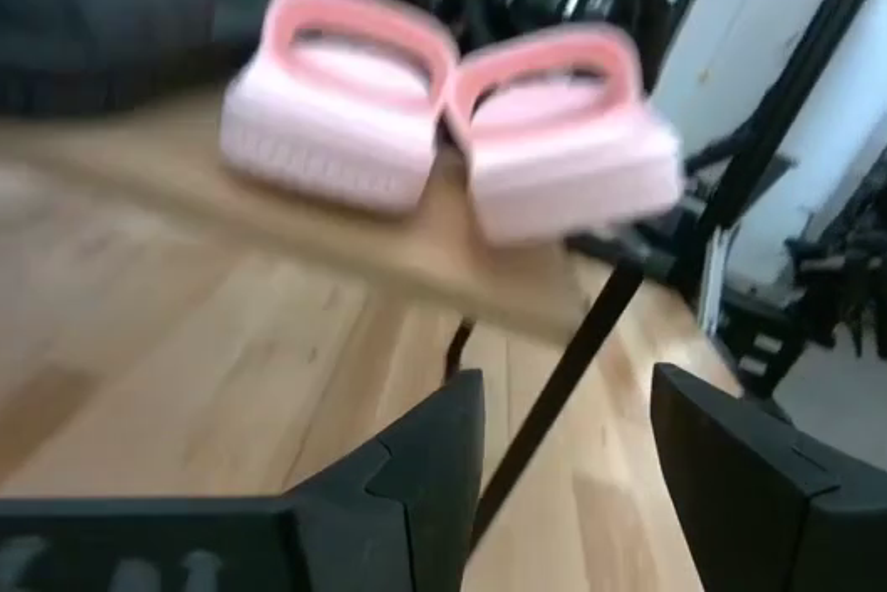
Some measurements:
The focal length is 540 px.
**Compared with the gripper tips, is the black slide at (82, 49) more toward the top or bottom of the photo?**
top

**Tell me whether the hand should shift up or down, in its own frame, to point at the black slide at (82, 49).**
up

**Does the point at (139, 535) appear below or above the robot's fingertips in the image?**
below

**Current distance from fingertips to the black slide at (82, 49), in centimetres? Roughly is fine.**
17cm

